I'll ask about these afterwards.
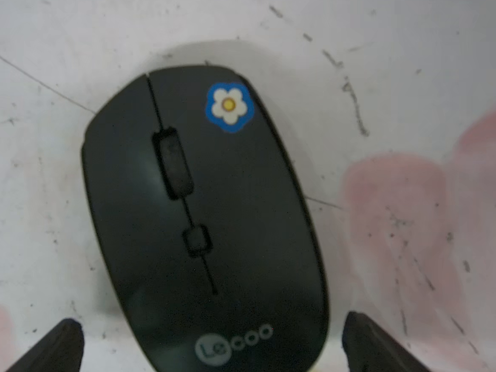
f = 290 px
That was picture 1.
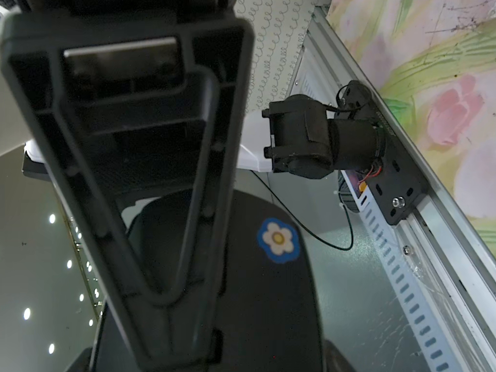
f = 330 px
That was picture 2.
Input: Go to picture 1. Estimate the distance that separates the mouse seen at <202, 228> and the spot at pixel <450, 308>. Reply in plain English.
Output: Between the mouse seen at <202, 228> and the spot at pixel <450, 308>, the distance is 9.9 cm.
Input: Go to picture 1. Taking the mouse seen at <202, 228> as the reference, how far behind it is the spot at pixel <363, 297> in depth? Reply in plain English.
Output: The front-to-back separation from the mouse seen at <202, 228> back to the spot at pixel <363, 297> is 3.8 cm.
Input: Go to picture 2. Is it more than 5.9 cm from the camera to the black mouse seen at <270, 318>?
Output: yes
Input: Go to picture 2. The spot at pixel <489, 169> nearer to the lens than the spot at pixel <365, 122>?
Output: yes
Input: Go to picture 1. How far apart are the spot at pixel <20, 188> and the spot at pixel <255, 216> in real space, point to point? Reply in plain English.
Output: The distance from the spot at pixel <20, 188> to the spot at pixel <255, 216> is 8.1 cm.
